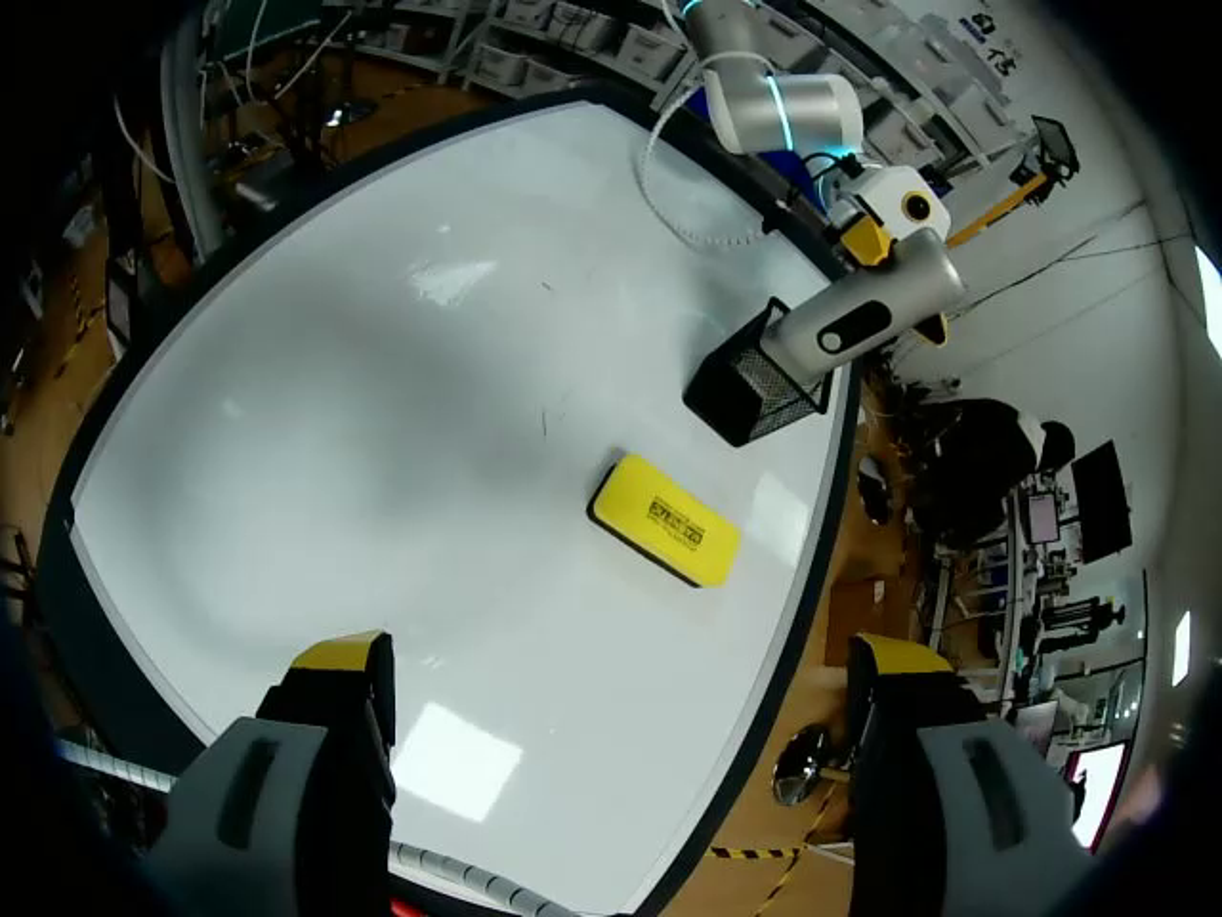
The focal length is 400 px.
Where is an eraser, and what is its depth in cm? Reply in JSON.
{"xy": [663, 520], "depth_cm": 27.0}
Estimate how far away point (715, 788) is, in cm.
24.6
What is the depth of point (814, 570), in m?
0.353
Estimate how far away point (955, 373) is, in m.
2.006
